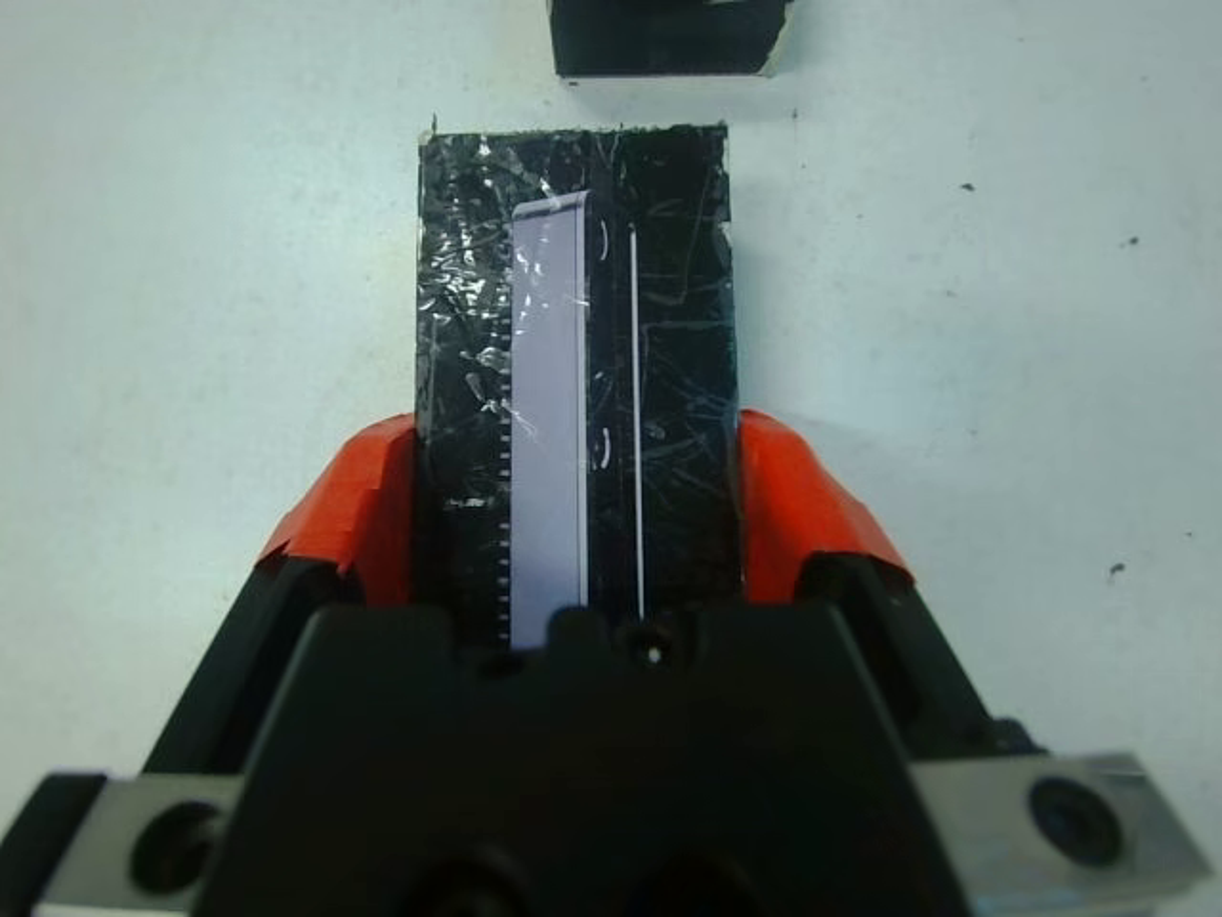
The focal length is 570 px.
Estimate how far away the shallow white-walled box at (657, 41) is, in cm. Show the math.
Physical span ≈ 5.2 cm
Edge pixels: (552, 41), (781, 41)
Span in the image = 781 - 552 = 229 px
Distance from the camera = focal length · physical span / span in the image = 570 · 5.2 / 229 = 12.9 cm
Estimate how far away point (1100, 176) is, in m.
0.127
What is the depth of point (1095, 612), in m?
0.119
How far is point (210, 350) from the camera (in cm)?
15.5
